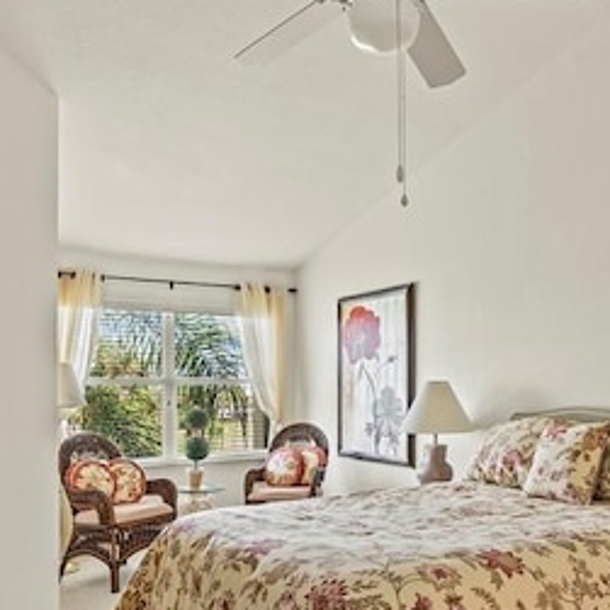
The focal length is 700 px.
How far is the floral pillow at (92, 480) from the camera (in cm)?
453.5
